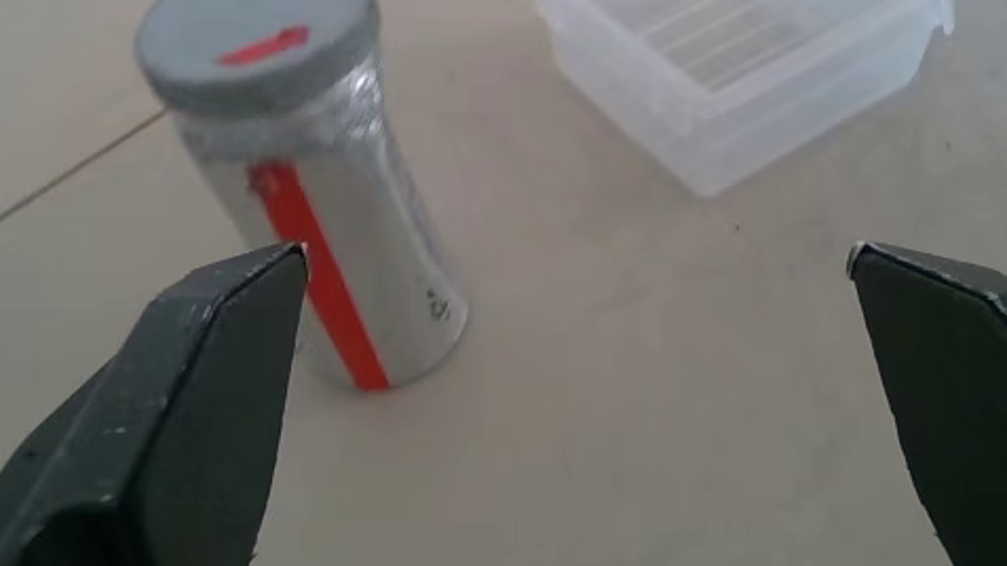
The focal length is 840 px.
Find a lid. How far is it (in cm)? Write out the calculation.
Position in the image: (271, 24)
Edge pixels: (138, 56), (376, 8)
Span in the image = sqrt((376 - 138)**2 + (56 - 8)**2) = 243 px
Actual span ~ 4.7 cm
Distance = focal length * actual span / span in the image = 840 * 4.7 / 243 = 16.2 cm
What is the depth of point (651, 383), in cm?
22.0
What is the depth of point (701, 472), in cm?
20.1
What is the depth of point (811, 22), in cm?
29.7
